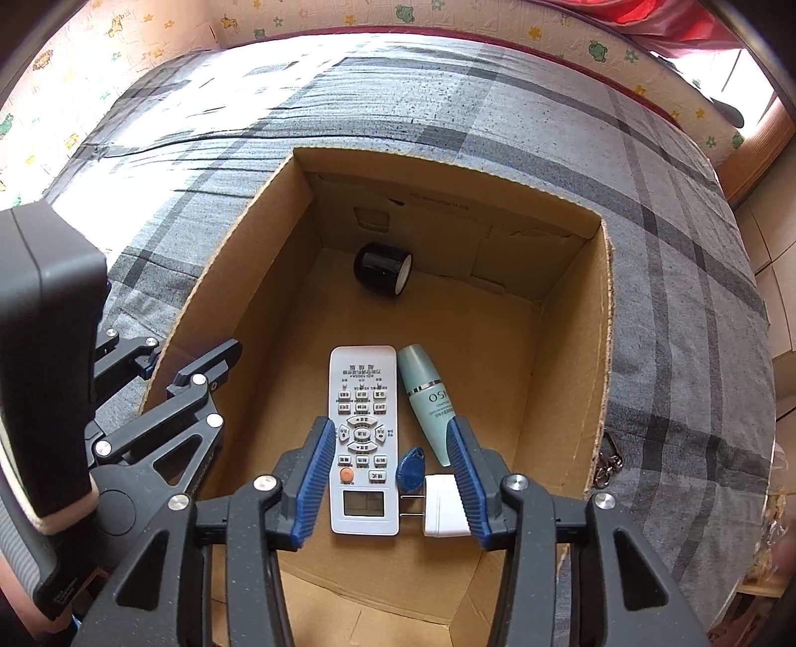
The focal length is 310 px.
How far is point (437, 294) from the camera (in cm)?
25.3
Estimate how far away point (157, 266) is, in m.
0.28
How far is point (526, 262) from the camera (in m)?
0.21
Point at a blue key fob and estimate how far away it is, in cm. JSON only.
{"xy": [409, 465], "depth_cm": 19.3}
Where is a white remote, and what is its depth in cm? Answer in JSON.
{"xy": [363, 398], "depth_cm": 20.2}
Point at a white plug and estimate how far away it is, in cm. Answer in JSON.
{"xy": [442, 504], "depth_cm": 17.2}
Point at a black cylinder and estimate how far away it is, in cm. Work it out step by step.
Position in the image: (381, 269)
Edges: (374, 292), (387, 244)
Size in the image = √((387 - 374)² + (292 - 244)²) = 50 px
Actual size ≈ 4.0 cm
Distance = focal length · actual size / size in the image = 310 · 4.0 / 50 = 24.8 cm
